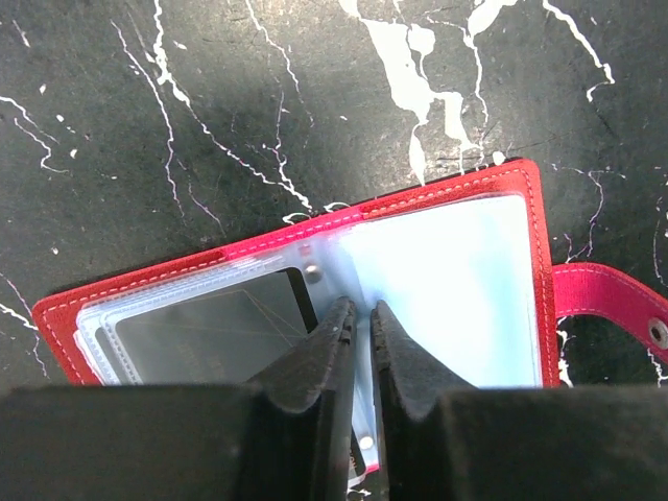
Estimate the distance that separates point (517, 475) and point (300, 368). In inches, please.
2.4 inches

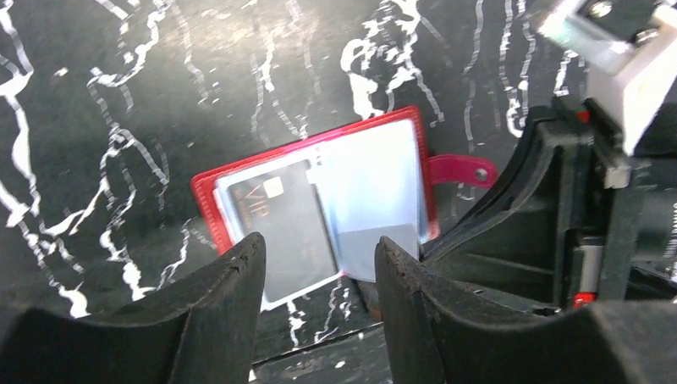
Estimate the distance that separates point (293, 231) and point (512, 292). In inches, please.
5.4 inches

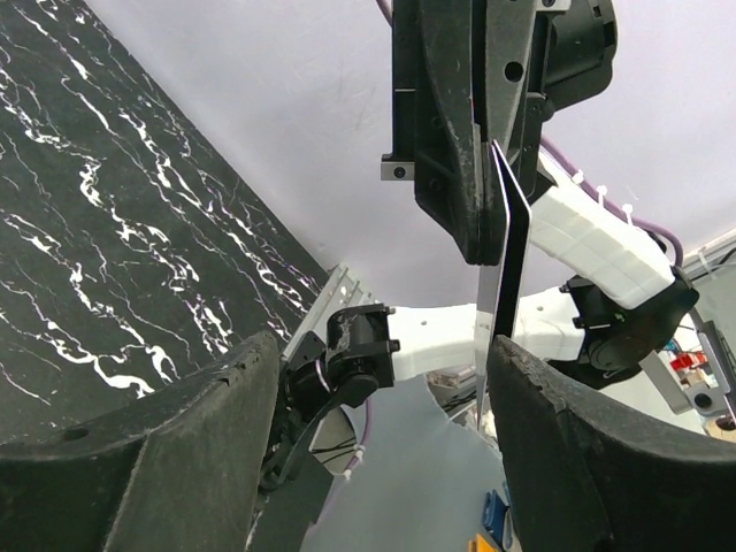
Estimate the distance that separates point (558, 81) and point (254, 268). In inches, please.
17.7 inches

